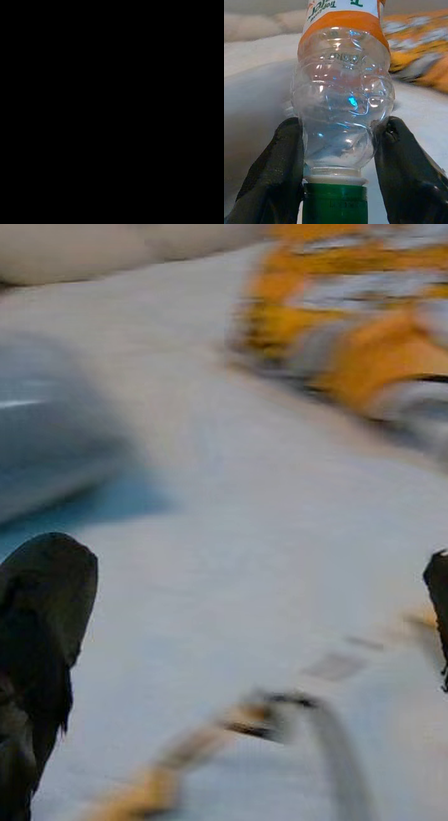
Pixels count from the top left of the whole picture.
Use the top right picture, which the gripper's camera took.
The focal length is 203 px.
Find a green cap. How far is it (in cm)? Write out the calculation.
Position in the image: (334, 207)
Edge pixels: (302, 207), (367, 207)
Size in the image = 367 - 302 = 65 px
Real size ≈ 2.6 cm
Distance = focal length · real size / size in the image = 203 · 2.6 / 65 = 8.1 cm
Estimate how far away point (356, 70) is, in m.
0.091
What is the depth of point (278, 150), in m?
0.070
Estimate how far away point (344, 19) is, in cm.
10.1
